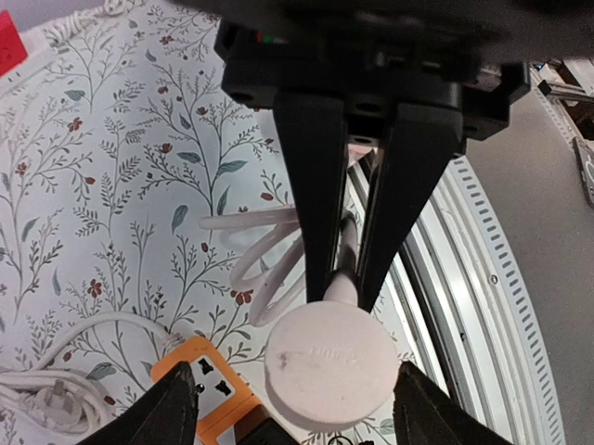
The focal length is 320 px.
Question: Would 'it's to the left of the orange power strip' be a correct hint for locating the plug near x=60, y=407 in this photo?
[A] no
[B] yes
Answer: B

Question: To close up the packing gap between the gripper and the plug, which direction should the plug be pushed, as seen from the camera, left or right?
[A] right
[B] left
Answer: A

